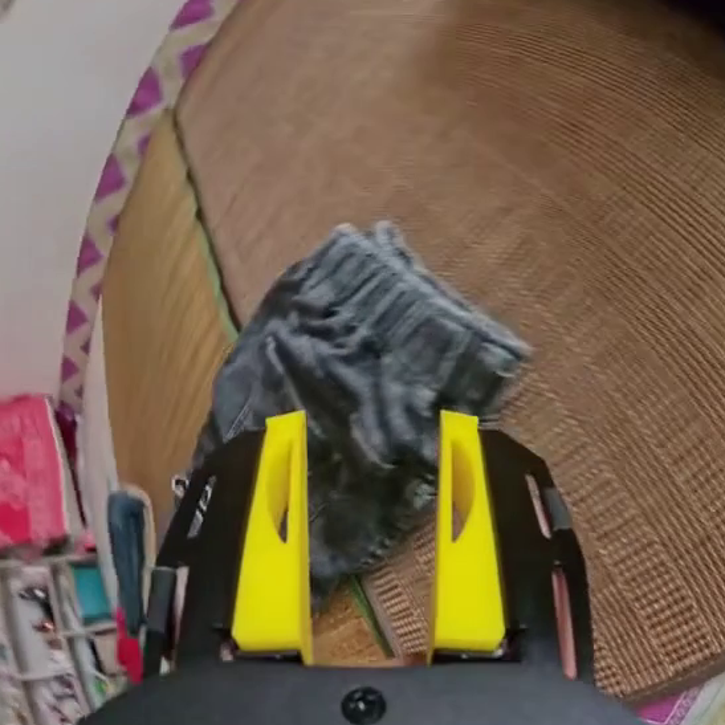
Camera-to-point at [313, 184] range?
Options: 23.9 cm | 13.9 cm | 70.8 cm | 41.1 cm
41.1 cm
Which of the two, the point at [100, 267] or the point at [497, 420], is further from the camera?
Options: the point at [497, 420] | the point at [100, 267]
the point at [100, 267]
Please report the distance between the lens and the point at [247, 101].
Options: 65.3 cm | 35.6 cm
65.3 cm
How far off is the point at [98, 684] from whoever took this picture?
Options: 73.0 cm | 132.3 cm
132.3 cm
How far do you reckon the point at [313, 184] is from the point at [623, 366]?
Options: 36.7 cm | 22.4 cm | 60.2 cm | 13.6 cm
36.7 cm
distance camera the point at [623, 366]
Options: 27.1 cm | 18.7 cm
18.7 cm
How far off is the point at [178, 373] from the point at [98, 684]?
Options: 226.0 cm | 101.7 cm | 151.6 cm
226.0 cm
